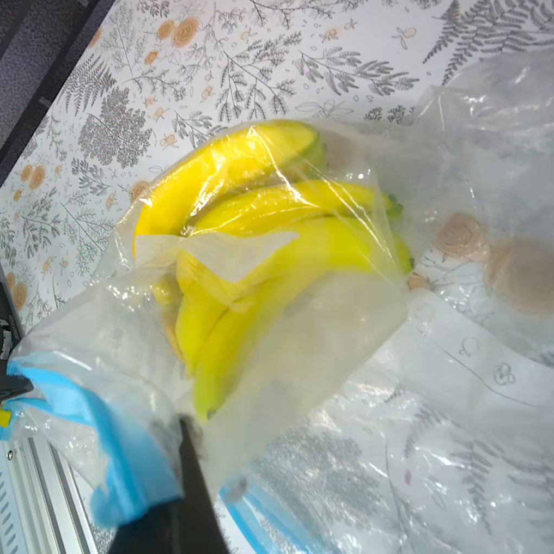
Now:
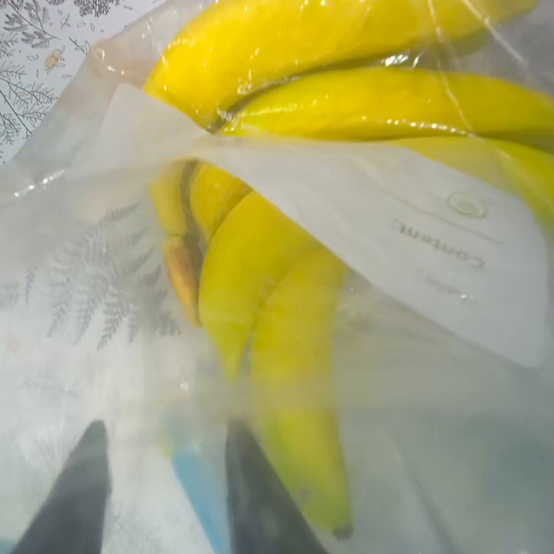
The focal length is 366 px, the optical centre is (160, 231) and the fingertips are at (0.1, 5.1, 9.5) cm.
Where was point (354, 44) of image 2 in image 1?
[238, 181]
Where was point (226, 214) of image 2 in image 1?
[193, 280]
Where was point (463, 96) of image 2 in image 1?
[302, 194]
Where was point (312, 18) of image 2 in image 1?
[212, 173]
